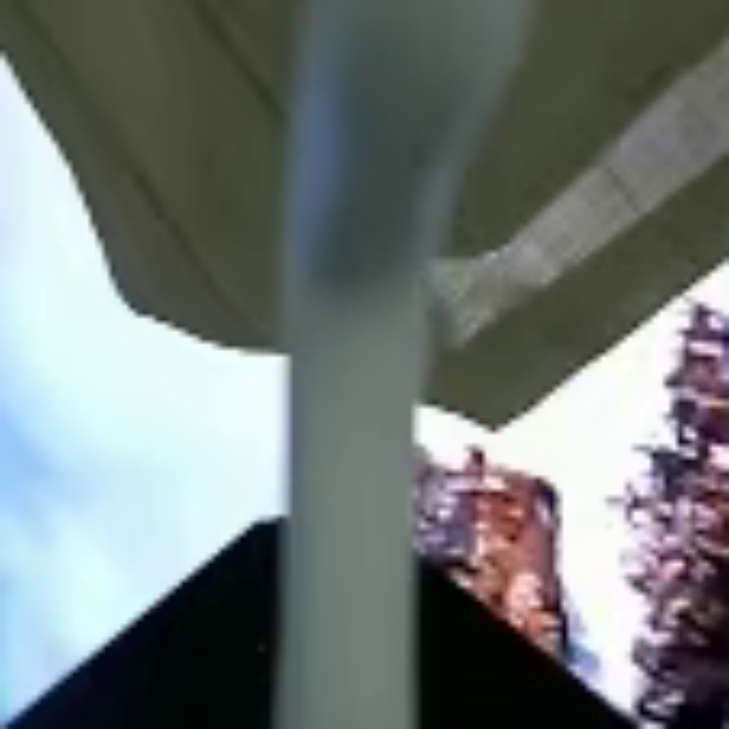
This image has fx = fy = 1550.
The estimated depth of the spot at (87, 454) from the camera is 14.0 inches.
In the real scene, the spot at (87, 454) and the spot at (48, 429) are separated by 0.4 inches, point to point.
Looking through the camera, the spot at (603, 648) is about 13.8 inches away.
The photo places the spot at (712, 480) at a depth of 13.8 inches.
